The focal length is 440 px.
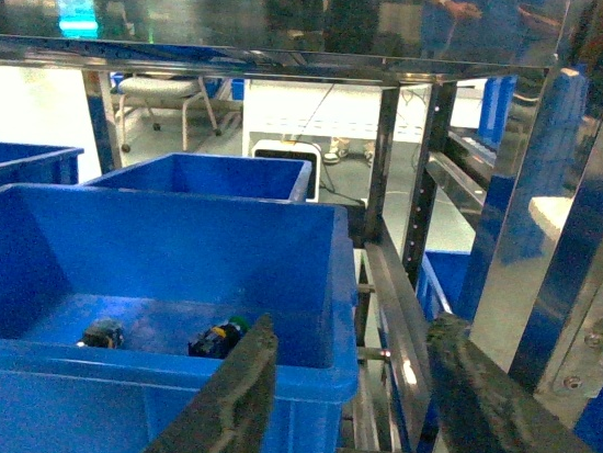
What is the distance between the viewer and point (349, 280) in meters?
0.403

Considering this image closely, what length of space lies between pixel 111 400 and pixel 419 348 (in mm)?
441

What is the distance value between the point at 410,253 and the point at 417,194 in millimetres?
168

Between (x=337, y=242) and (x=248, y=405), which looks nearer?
(x=248, y=405)

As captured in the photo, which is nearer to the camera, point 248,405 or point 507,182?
point 248,405

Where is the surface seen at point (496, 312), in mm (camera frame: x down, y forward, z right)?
(58, 290, 131)

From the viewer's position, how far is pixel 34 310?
63.1 centimetres

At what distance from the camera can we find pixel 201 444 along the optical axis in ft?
0.207

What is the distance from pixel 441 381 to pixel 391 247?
89.4cm

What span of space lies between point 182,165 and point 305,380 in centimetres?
93.2

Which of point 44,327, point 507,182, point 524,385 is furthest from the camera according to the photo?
point 44,327

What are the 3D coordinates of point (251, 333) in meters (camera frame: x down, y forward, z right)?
(0.022, 0.088, -0.010)

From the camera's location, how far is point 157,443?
64 mm

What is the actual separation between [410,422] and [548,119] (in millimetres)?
366

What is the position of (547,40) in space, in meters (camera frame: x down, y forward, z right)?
(-0.091, 0.209, 0.120)

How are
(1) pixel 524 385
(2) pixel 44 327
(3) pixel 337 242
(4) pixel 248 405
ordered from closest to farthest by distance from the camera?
(4) pixel 248 405
(1) pixel 524 385
(3) pixel 337 242
(2) pixel 44 327

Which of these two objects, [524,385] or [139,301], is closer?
[524,385]

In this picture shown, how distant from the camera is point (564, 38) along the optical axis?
0.688ft

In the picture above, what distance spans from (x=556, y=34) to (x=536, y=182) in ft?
0.259

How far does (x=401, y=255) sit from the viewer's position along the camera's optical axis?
3.589 ft

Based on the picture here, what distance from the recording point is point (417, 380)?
556 millimetres

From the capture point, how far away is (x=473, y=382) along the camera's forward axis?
0.246 ft

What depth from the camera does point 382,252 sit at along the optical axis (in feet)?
3.196
